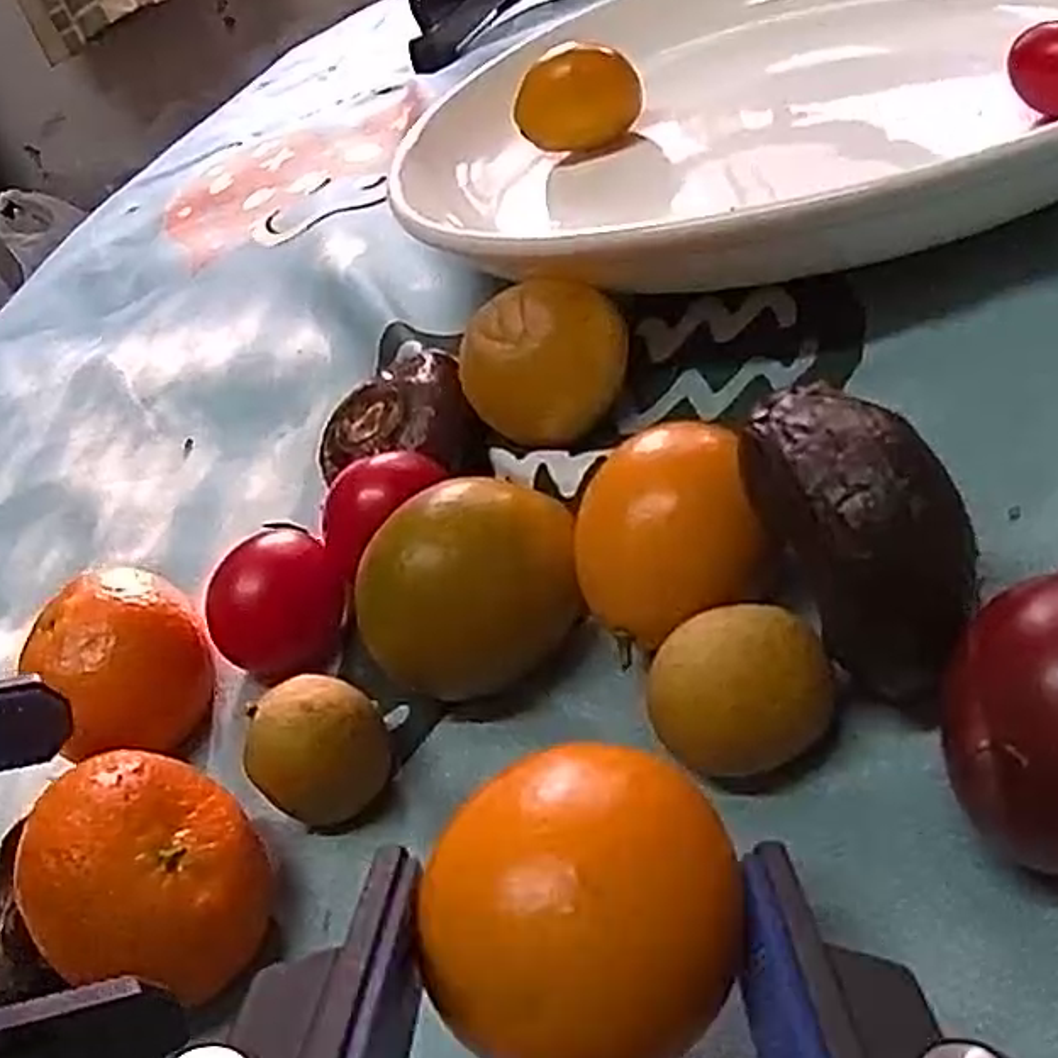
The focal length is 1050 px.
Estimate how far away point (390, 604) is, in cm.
17.7
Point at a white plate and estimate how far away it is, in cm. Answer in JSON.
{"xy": [833, 112], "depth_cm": 28.8}
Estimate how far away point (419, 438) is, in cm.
23.0
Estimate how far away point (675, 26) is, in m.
0.361
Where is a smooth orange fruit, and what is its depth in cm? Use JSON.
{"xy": [579, 909], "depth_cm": 10.2}
